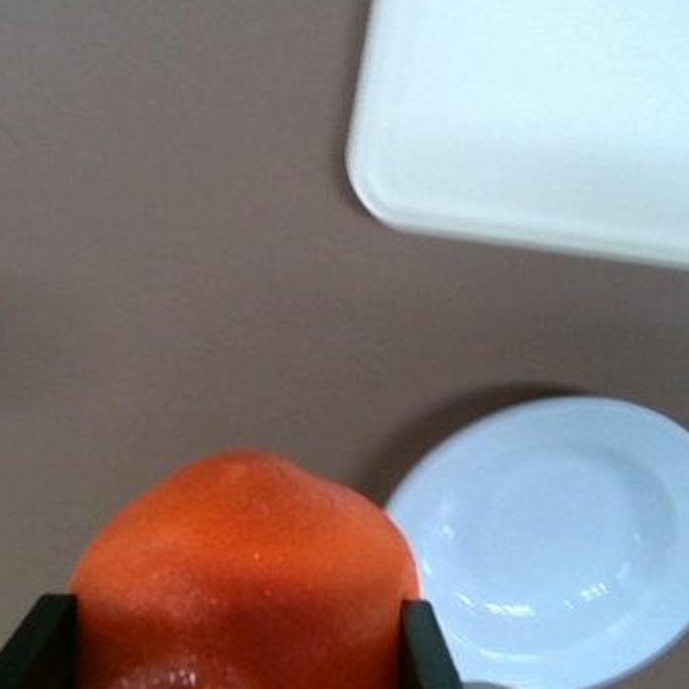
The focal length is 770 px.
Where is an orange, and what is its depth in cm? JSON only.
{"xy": [243, 592], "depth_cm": 13.6}
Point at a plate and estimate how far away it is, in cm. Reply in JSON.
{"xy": [566, 526], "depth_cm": 48.7}
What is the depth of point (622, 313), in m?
0.44
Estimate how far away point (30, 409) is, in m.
0.45
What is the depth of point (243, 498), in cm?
15.1
